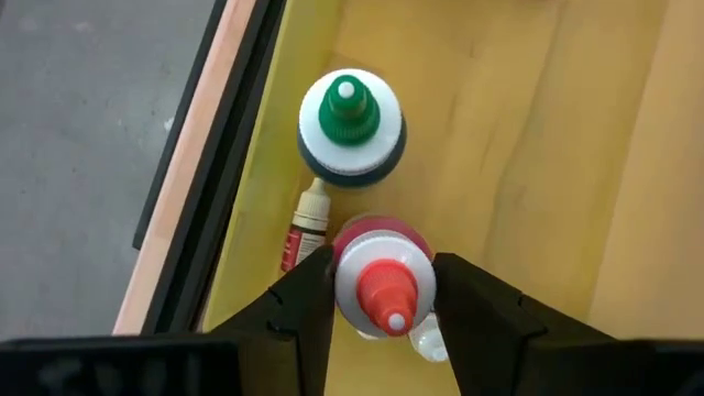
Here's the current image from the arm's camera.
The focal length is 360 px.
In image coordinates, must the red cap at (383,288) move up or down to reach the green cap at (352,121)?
up
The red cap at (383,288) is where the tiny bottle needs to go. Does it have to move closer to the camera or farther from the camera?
closer
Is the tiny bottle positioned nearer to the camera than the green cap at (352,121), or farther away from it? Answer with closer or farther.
farther
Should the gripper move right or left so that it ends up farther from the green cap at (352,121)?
right
